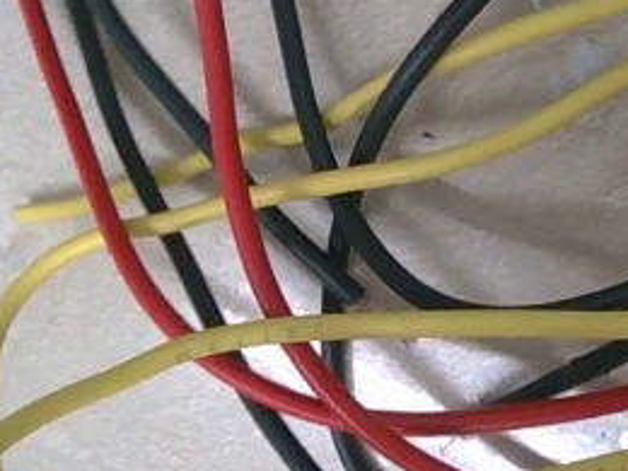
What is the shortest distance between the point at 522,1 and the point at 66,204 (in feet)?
0.26

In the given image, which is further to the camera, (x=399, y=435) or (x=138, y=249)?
(x=138, y=249)

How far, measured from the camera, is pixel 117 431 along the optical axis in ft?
0.53

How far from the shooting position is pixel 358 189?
0.13 m

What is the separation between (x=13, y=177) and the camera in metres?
0.16

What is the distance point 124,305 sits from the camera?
6.11 inches

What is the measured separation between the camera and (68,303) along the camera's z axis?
0.525ft

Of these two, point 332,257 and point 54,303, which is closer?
point 332,257

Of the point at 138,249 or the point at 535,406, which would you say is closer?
the point at 535,406

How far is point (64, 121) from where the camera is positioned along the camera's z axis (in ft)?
0.48

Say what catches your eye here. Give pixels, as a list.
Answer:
- cables (221, 126)

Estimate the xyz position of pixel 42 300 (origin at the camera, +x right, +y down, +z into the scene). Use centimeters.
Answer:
(-4.4, 1.1, 16.2)

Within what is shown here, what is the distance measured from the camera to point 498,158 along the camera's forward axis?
0.12 meters

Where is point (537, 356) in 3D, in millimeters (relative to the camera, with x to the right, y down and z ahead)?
(30, 16, 126)

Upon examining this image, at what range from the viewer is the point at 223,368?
13.6 cm

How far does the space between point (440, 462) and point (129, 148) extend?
6.5 cm

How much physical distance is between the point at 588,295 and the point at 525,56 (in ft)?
0.10

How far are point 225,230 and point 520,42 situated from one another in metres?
0.05
